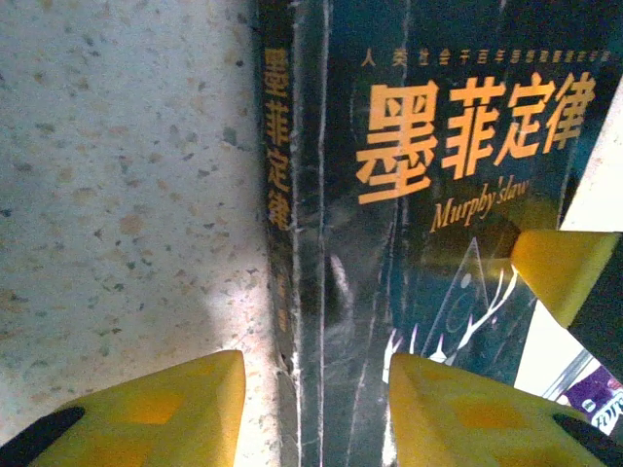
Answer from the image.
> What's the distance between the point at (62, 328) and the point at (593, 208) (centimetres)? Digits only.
29.2
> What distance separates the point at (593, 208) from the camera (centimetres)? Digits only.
24.5
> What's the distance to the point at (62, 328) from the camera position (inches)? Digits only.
2.9
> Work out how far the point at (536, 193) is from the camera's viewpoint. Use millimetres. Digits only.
143
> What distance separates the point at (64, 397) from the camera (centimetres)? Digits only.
7.9
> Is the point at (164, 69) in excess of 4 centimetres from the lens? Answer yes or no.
Yes.
